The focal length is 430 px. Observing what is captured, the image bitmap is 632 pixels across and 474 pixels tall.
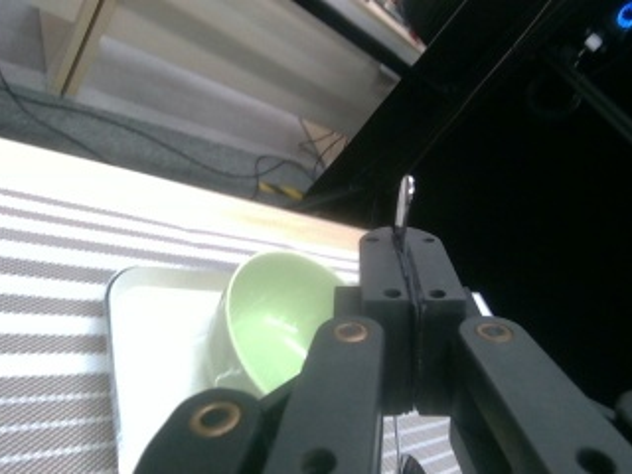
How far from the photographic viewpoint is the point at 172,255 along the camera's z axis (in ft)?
1.052

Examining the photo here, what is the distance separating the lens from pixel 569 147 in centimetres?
127.0

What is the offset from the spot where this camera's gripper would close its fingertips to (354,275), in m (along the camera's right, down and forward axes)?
(0.022, 0.033, 0.342)

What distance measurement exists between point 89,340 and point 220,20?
1.294 meters

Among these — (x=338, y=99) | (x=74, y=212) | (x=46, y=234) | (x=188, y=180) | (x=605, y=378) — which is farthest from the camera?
(x=338, y=99)

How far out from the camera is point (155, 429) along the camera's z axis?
0.763 feet

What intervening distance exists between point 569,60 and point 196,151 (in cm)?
127.6

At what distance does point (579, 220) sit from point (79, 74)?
1.547 m

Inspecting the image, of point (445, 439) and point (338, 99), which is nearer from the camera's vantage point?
point (445, 439)

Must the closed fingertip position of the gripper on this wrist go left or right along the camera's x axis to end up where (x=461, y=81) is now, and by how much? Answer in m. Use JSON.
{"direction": "right", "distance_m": 0.428}

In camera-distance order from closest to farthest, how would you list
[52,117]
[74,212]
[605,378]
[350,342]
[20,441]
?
[350,342], [20,441], [74,212], [605,378], [52,117]

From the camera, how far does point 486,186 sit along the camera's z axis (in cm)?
142.0

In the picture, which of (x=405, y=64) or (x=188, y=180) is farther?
(x=188, y=180)

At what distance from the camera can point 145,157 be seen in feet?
4.618

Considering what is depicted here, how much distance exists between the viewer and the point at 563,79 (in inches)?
49.11

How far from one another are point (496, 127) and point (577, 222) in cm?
42.4

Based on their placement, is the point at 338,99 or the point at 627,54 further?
the point at 338,99

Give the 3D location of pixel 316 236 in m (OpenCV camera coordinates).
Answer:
(0.003, -0.001, 0.482)

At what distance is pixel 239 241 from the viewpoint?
1.264ft

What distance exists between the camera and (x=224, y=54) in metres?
1.406

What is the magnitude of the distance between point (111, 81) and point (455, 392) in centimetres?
157.6

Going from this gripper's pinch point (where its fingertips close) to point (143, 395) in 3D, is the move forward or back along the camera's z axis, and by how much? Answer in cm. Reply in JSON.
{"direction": "forward", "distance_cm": 12.8}

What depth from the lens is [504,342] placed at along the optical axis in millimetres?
66

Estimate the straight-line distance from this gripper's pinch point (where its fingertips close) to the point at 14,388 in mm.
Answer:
196

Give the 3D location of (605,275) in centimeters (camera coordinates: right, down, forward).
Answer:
(83.7, 11.2, 116.0)

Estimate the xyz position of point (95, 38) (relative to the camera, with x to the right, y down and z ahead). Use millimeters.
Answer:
(-606, -551, 1243)

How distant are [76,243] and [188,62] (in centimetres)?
126.7
